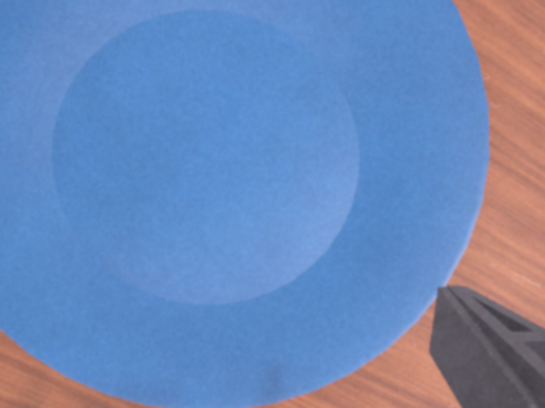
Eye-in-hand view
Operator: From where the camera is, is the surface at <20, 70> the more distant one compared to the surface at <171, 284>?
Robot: no
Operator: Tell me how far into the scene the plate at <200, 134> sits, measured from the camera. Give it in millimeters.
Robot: roughly 231mm
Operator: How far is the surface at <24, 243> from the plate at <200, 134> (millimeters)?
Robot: roughly 100mm
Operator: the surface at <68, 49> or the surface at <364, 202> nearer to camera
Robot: the surface at <68, 49>
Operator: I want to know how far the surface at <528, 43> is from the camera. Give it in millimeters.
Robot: roughly 232mm
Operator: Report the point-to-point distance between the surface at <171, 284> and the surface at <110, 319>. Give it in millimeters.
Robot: roughly 35mm
